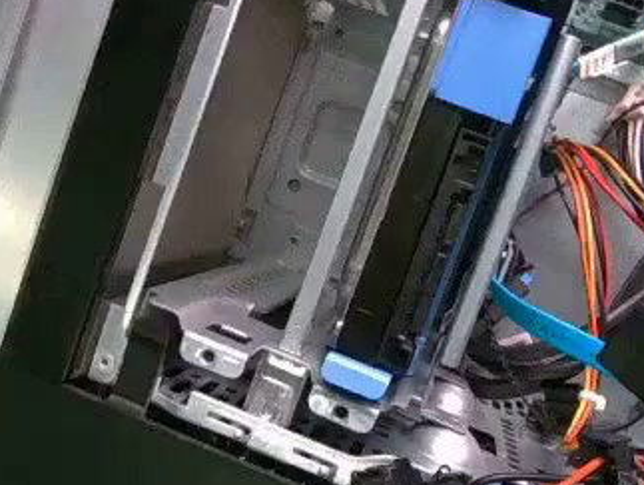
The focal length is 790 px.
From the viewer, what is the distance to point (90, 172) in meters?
0.19

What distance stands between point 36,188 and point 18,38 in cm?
7.2

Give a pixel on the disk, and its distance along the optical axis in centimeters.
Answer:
(427, 240), 19.4 centimeters

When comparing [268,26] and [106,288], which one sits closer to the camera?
[106,288]

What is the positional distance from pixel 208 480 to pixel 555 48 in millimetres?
133

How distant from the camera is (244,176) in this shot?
328mm

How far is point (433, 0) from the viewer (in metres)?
0.19

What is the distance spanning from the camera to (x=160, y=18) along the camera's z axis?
0.595ft

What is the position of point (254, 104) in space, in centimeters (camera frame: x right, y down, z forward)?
(-2.6, -5.4, 30.8)

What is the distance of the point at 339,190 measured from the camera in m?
0.20

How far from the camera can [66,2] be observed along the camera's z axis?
37.2 centimetres

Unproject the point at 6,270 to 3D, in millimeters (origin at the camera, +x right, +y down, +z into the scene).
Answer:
(-151, 13, 384)

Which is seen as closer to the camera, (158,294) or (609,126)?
(158,294)

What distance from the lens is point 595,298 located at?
0.26 metres

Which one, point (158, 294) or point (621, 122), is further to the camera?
point (621, 122)

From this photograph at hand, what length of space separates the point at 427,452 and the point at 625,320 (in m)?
0.09

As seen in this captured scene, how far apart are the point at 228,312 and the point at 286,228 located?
0.13 m

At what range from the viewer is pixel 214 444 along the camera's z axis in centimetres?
19.0
